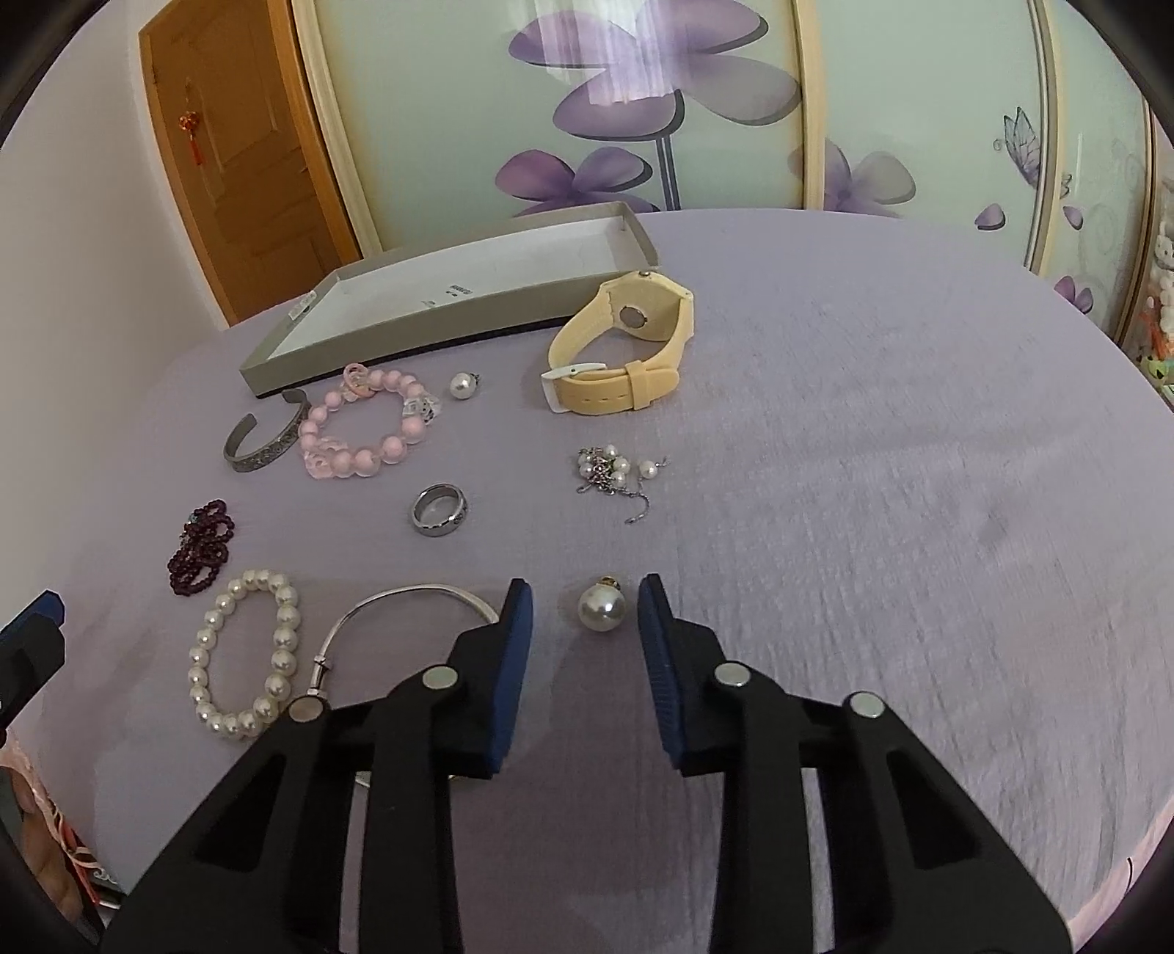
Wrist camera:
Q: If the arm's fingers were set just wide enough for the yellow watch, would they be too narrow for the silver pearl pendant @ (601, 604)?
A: no
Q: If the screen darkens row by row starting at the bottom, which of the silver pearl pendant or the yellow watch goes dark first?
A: the silver pearl pendant
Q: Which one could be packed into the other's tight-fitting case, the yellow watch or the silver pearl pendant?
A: the silver pearl pendant
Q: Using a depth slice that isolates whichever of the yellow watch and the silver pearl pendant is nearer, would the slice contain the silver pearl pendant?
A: yes
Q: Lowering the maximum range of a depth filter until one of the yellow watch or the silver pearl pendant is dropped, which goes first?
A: the yellow watch
